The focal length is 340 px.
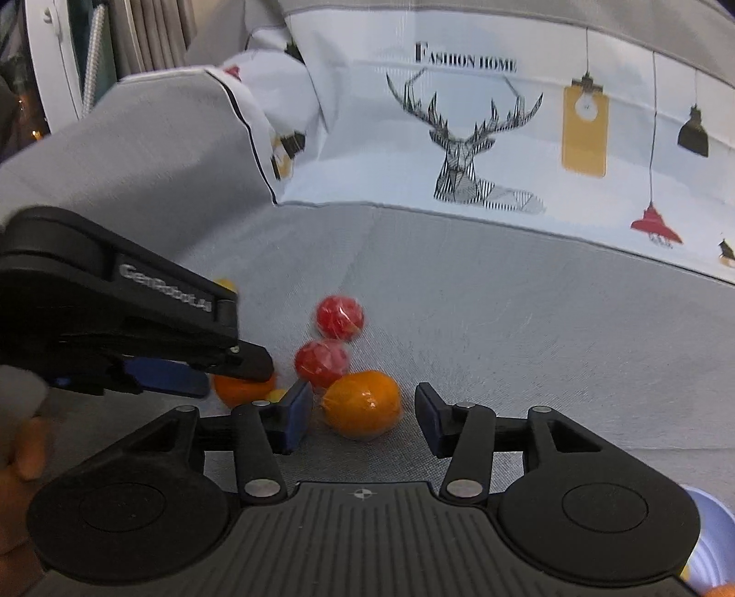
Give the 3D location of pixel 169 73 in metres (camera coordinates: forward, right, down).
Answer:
(0.255, -0.207, -0.248)

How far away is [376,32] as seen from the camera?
329 mm

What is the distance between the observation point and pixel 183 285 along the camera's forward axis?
93 mm

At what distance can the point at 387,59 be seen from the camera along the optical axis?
1.127 feet

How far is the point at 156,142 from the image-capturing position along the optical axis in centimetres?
21.9

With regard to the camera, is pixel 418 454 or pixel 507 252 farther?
pixel 507 252

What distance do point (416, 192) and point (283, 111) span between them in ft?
0.599

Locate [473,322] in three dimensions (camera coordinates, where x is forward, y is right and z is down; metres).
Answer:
(0.228, 0.074, 0.009)

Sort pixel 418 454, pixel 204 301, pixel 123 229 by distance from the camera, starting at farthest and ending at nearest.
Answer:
pixel 123 229, pixel 418 454, pixel 204 301

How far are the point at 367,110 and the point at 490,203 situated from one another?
19.3cm

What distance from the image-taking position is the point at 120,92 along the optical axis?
257mm

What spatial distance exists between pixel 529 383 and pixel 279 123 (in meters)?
0.359

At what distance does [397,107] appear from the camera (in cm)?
37.1

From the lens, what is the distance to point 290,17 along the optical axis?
1.093ft

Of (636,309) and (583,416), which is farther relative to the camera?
(636,309)

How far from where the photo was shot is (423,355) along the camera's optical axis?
21.3 cm

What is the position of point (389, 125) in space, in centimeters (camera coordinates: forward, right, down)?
(38.4, 3.1, -22.8)

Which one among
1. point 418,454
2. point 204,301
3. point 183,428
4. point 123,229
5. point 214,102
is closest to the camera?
point 183,428

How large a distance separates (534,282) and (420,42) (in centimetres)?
32.6

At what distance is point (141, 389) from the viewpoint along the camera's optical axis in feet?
0.497

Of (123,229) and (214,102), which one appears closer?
(123,229)

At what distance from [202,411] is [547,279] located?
272mm

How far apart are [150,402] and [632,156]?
547 millimetres
